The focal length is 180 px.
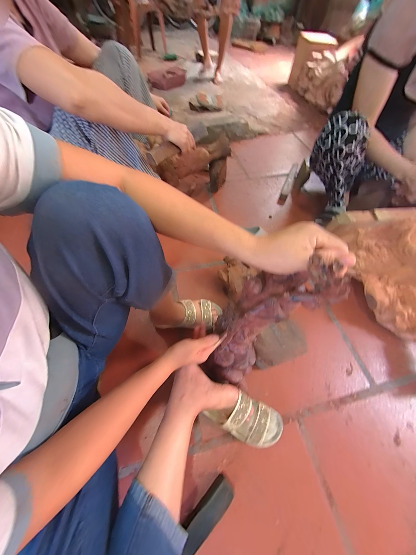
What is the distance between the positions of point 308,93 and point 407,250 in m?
1.679

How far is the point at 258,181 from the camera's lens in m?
0.999

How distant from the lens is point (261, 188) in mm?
968

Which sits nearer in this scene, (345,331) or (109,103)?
(109,103)

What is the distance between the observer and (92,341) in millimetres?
322

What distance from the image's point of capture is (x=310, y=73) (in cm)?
142.6

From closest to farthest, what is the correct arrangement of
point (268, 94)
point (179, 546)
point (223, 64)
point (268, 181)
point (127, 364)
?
point (179, 546)
point (127, 364)
point (268, 181)
point (268, 94)
point (223, 64)

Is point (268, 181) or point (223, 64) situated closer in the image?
point (268, 181)

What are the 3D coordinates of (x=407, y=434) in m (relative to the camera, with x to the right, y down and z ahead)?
(0.509, 0.400, 0.456)

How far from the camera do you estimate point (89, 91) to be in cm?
38.9

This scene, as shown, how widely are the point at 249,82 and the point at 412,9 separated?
1698mm

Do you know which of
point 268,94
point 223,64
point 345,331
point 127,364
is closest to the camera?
point 127,364

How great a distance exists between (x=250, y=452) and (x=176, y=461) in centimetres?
21.5

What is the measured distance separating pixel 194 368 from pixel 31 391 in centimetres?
30.1

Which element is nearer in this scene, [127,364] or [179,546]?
[179,546]

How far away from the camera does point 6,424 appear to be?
0.567 ft

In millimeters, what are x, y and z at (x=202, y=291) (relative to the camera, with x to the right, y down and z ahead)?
(-19, 52, 651)

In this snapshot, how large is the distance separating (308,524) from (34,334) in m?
0.641

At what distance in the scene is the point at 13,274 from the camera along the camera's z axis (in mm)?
176

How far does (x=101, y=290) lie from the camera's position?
21.8cm

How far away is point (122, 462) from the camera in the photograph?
0.415m

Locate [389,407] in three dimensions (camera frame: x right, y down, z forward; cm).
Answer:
(49.1, 35.3, 48.3)

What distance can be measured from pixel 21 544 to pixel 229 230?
1.372ft
